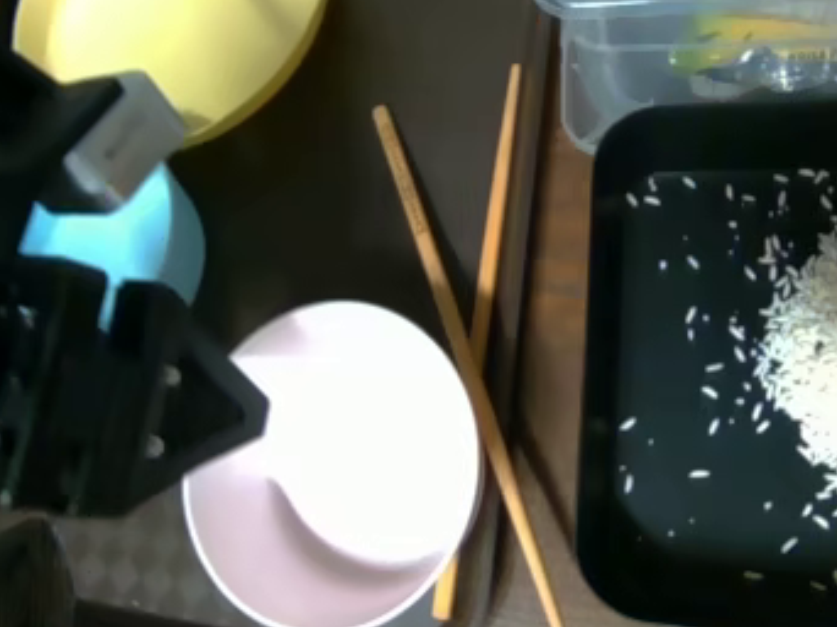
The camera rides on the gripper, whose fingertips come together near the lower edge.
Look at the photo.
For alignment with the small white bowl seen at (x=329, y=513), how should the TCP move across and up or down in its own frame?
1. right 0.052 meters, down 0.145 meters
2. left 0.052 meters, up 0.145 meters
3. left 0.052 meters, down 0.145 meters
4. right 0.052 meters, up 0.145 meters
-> 3
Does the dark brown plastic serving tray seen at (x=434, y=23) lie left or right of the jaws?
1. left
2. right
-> 1
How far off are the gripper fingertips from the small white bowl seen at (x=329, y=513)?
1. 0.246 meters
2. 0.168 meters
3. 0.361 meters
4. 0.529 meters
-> 1
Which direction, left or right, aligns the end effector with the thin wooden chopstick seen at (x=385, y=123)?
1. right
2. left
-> 2
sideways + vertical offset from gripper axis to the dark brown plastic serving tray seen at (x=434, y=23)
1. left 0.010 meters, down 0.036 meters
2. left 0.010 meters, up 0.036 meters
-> 2
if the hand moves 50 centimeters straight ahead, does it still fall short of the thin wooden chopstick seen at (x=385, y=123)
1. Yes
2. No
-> 2
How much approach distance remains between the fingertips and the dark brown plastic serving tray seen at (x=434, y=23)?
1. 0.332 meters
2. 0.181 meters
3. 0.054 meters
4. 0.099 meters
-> 1
